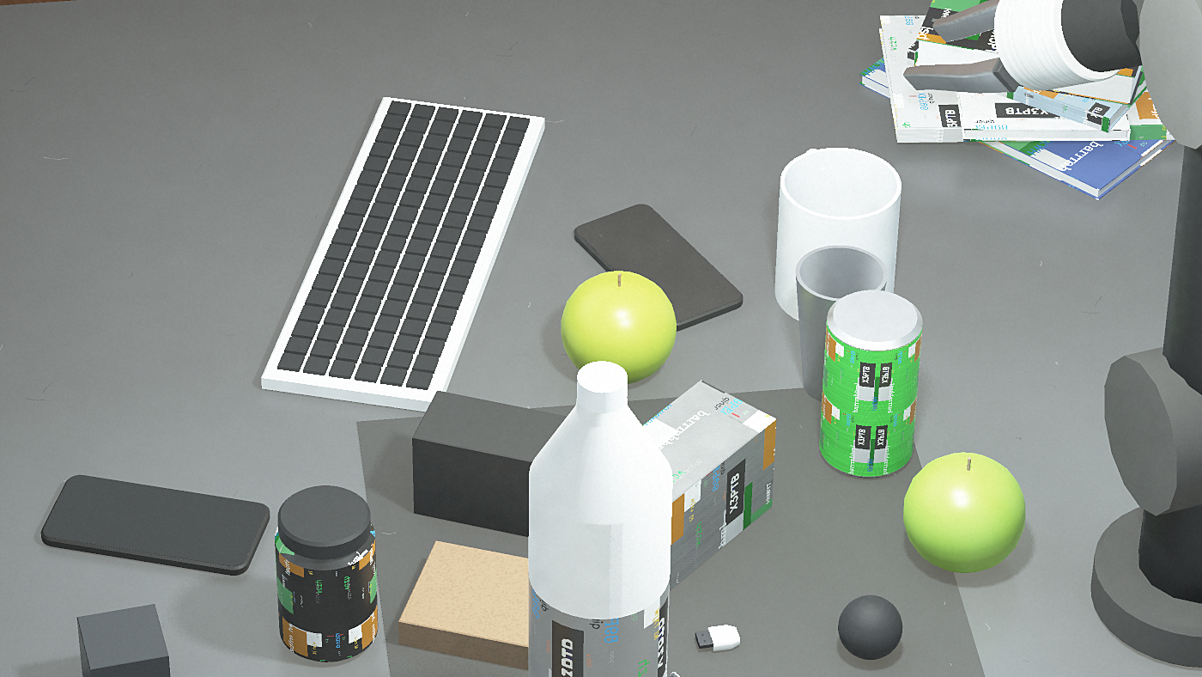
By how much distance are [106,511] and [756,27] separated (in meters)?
0.77

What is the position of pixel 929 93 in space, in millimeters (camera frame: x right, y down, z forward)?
(258, -192, 3103)

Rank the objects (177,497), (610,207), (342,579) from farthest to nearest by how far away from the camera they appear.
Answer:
(610,207) → (177,497) → (342,579)

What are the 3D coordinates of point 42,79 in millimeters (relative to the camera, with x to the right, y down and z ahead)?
(-444, -206, 3145)

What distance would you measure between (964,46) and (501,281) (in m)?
0.42

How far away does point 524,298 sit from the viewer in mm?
2931

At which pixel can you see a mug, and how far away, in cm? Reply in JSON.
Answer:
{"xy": [834, 212], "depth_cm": 294.6}

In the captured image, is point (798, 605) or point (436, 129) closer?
point (798, 605)

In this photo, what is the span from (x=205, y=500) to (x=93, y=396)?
5.99 inches

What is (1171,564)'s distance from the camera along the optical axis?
8.582 ft

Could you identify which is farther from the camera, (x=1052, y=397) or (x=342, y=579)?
(x=1052, y=397)

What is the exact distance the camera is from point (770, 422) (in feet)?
8.84

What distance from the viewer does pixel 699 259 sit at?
295.8cm

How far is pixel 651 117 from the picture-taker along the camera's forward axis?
10.217 ft

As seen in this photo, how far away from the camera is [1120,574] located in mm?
2647

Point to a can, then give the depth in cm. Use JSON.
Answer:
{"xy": [870, 383], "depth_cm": 271.5}

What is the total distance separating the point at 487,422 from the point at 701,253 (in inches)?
13.11

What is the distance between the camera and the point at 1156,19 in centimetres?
240.8

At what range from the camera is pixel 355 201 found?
117.88 inches
